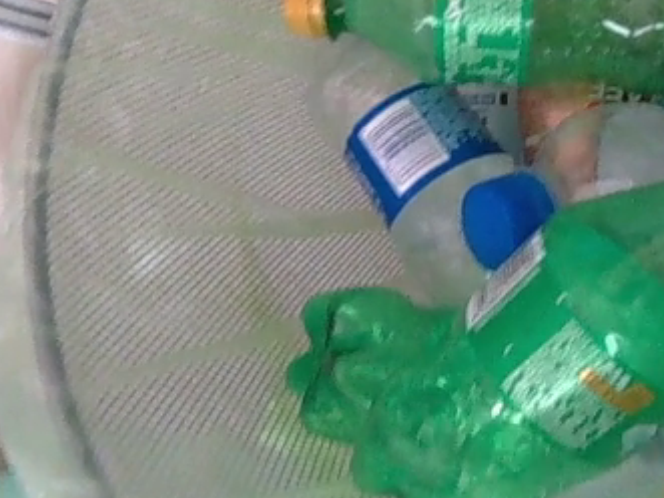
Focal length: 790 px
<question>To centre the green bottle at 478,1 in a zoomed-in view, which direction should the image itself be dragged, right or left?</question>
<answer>Left.</answer>
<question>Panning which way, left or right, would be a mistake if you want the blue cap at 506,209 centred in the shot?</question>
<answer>Left.</answer>
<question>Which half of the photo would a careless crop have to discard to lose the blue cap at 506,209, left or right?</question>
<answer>Right.</answer>
